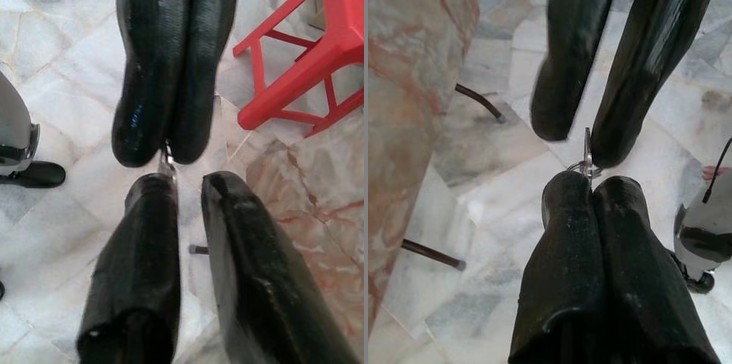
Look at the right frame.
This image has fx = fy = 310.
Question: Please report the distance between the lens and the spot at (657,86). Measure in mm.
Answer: Approx. 77 mm

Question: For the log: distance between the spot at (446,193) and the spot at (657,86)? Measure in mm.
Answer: Approx. 877 mm

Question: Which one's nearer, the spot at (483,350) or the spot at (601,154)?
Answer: The spot at (601,154)

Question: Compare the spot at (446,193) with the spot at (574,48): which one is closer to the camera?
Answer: The spot at (574,48)

